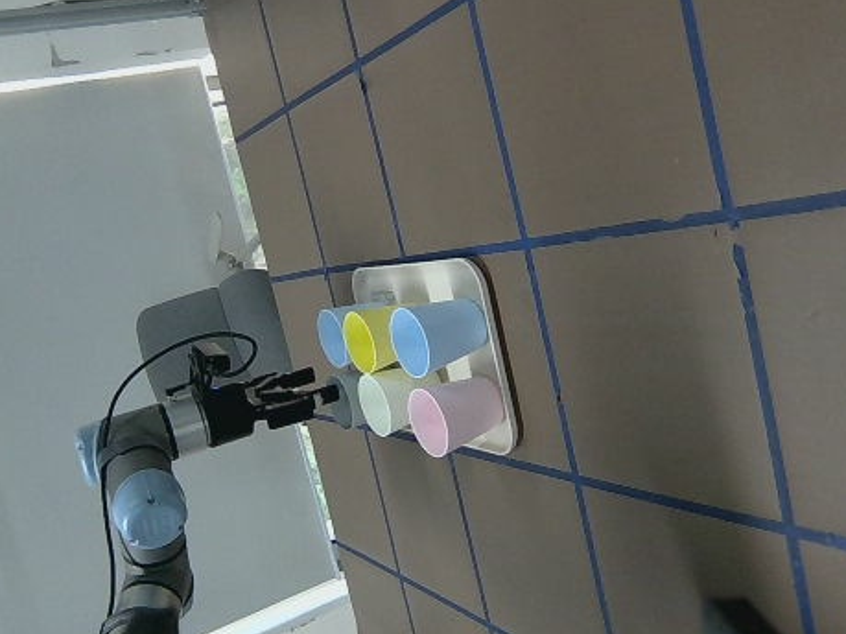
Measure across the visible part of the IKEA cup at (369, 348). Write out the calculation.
Physical size: about 7.6 cm
Endpoints: (369, 308), (369, 373)
Apparent size = 373 - 308 = 65 px
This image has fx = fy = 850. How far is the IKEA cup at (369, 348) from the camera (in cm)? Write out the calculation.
Distance from the camera = focal length * physical size / apparent size = 850 * 7.6 / 65 = 99.4 cm
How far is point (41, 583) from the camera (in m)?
2.293
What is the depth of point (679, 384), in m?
0.692
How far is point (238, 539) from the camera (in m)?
2.531
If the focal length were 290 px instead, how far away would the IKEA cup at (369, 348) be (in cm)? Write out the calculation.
Distance from the camera = focal length * physical size / apparent size = 290 * 7.6 / 65 = 33.9 cm
